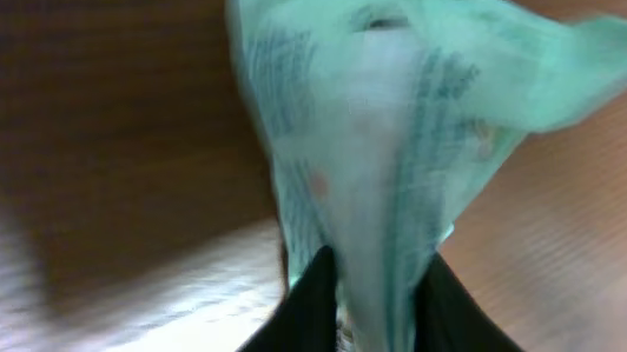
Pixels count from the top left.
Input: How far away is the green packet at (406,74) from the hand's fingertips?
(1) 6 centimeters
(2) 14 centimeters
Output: (1)
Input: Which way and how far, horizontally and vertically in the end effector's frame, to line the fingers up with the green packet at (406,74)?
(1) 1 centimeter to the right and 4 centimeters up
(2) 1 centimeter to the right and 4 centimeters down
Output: (1)
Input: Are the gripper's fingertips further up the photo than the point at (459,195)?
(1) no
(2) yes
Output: (1)
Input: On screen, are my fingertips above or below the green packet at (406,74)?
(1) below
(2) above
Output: (1)
